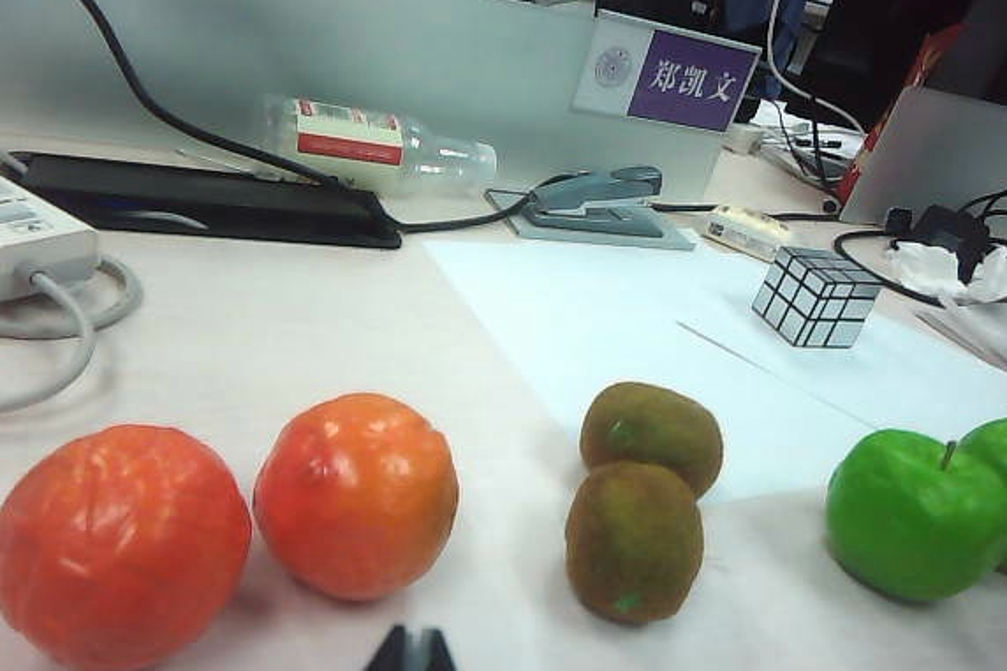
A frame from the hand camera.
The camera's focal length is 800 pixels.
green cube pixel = Not in frame.
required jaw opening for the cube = 83 mm.
